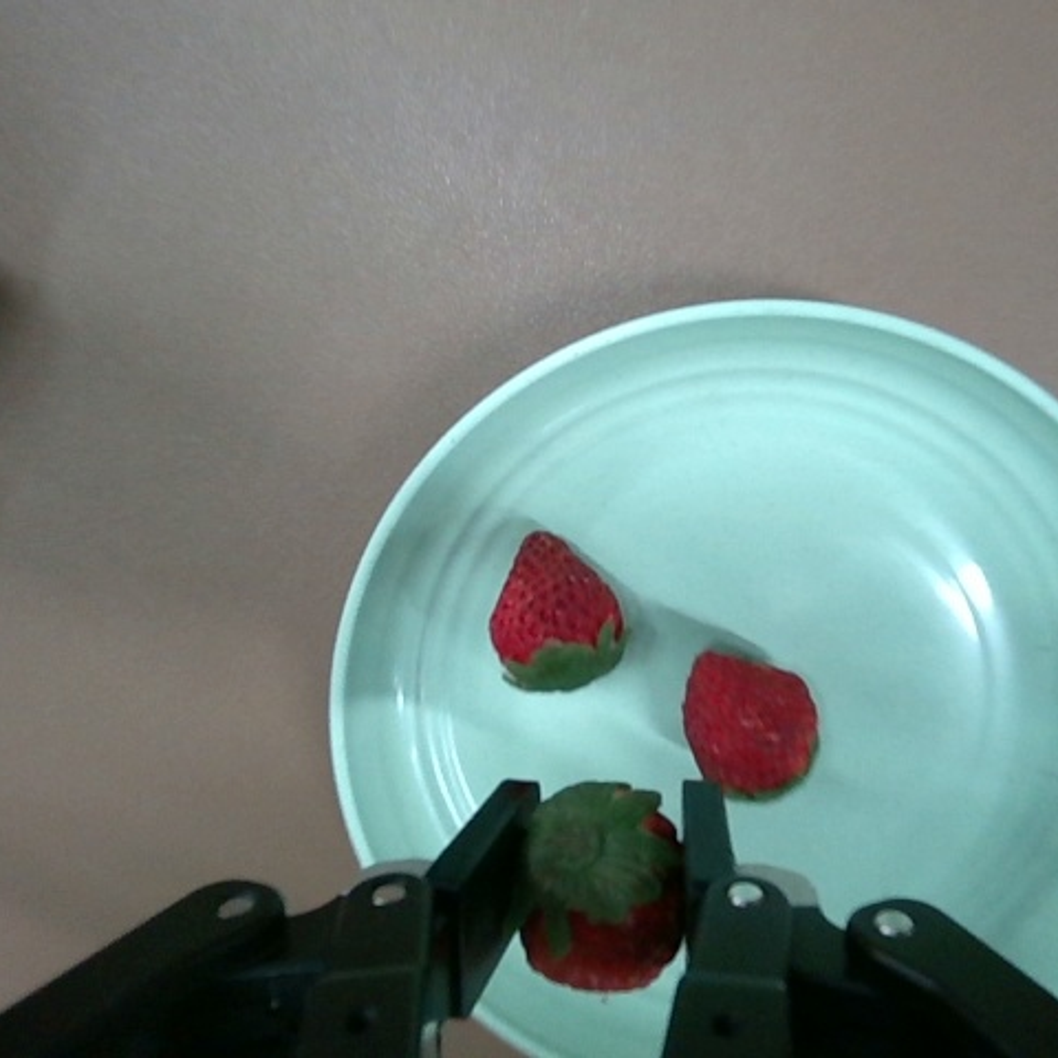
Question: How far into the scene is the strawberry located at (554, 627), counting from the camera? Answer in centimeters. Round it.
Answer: around 19 cm

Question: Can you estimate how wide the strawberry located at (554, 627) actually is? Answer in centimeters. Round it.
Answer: around 3 cm

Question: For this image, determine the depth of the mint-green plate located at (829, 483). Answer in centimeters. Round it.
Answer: around 21 cm

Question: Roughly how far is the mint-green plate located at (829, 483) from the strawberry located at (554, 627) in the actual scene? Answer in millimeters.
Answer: around 74 mm

